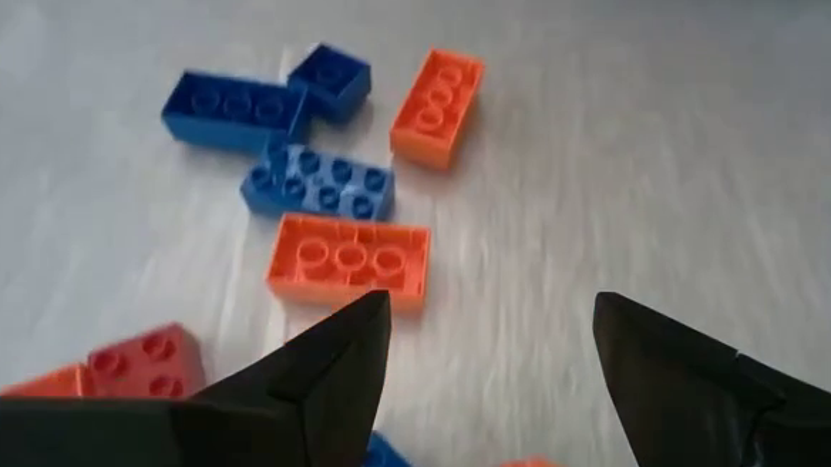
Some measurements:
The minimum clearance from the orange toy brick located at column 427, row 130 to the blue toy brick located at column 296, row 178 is 19 mm.
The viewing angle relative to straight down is 29 deg.
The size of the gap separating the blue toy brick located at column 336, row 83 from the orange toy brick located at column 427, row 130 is 24 mm.
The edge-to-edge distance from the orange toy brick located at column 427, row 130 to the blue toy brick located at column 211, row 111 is 42 mm.
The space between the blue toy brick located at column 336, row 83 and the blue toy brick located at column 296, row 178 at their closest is 29 mm.
